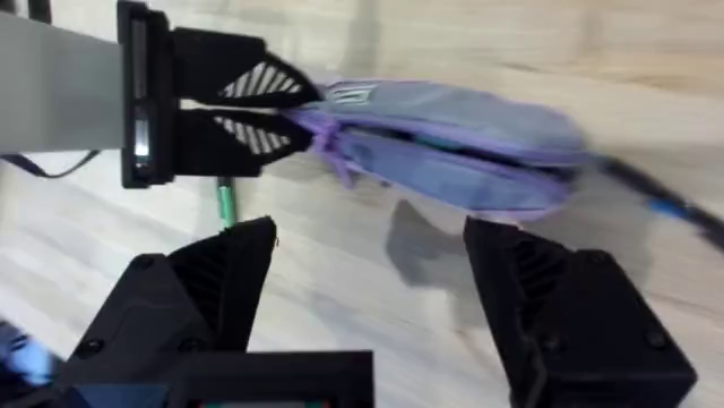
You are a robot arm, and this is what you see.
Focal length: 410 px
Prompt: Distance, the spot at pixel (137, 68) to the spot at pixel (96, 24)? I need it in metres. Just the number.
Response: 0.370

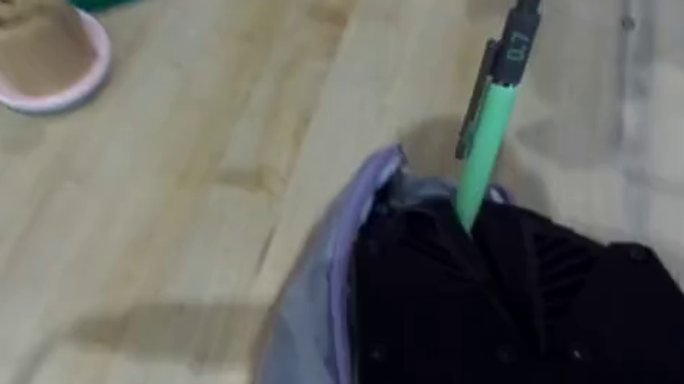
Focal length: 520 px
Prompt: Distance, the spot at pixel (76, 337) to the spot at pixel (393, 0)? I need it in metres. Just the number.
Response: 0.321

